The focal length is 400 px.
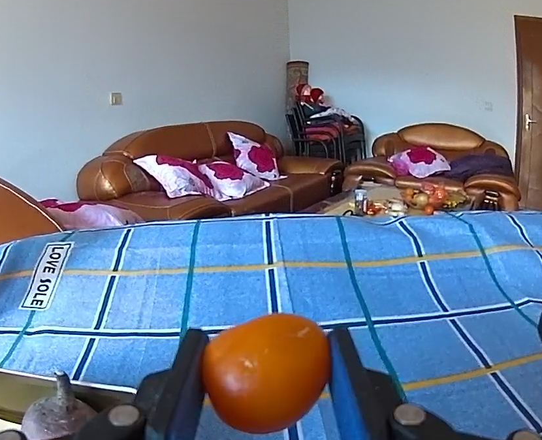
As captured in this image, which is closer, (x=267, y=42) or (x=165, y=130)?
(x=165, y=130)

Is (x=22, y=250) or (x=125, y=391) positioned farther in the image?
(x=22, y=250)

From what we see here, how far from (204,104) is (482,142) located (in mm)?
2613

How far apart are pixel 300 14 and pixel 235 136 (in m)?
2.194

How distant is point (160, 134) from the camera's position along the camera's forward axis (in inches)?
107.71

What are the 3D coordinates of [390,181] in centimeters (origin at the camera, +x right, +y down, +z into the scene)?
(98.1, -32.5, 318.4)

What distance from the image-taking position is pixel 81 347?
289mm

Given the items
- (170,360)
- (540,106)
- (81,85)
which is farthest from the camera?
(540,106)

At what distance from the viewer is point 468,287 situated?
1.185ft

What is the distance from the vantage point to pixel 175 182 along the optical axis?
225.4 cm

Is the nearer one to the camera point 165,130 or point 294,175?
point 165,130

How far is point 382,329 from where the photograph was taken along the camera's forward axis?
312 mm

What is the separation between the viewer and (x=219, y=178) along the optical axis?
2535 millimetres

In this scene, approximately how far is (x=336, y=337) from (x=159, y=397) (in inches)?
2.06

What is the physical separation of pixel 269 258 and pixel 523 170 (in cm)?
416.0

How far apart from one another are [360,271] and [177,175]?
6.620 feet

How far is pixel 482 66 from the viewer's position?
11.509 ft

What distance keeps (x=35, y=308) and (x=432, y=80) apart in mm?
4262

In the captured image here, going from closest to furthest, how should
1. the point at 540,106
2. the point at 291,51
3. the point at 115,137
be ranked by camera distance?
the point at 115,137 < the point at 540,106 < the point at 291,51

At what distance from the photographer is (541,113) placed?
3345 millimetres

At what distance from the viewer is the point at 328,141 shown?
3913mm

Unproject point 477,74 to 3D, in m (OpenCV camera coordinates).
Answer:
(2.138, -1.528, 3.555)

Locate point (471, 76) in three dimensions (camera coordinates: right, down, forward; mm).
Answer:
(2079, -1515, 3586)
